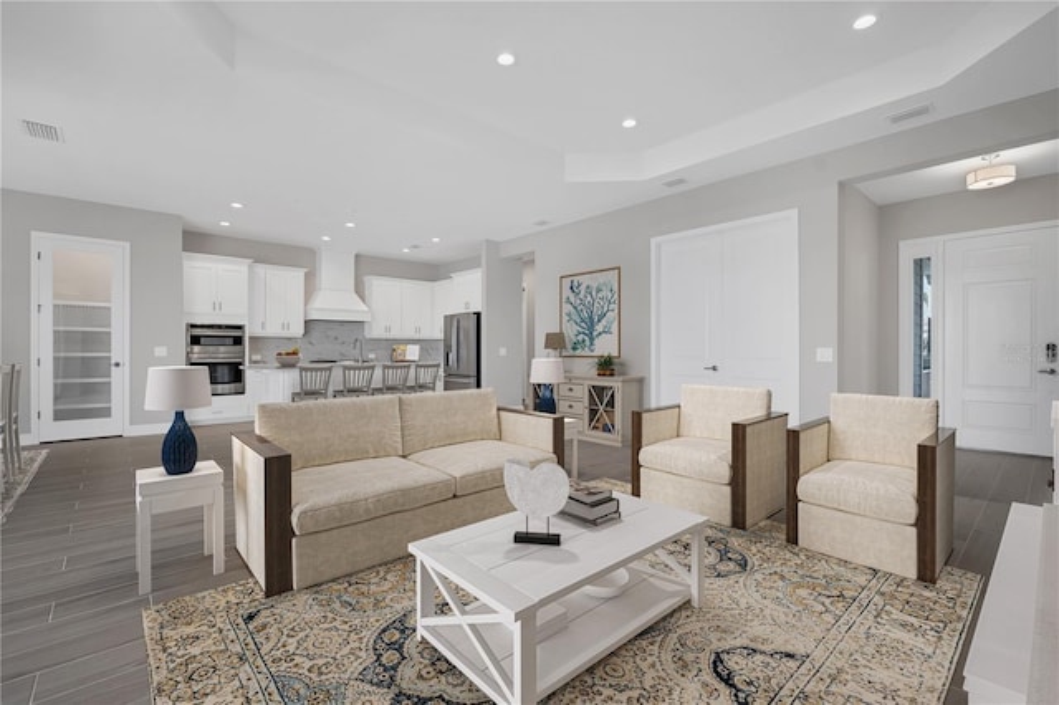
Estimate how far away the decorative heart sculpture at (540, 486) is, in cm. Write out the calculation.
Edges: (503, 485), (570, 485)
Real size ≈ 23.8 cm
Size in the image = 570 - 503 = 67 px
Focal length ≈ 490 px
Distance from the camera = focal length * real size / size in the image = 490 * 23.8 / 67 = 174.1 cm
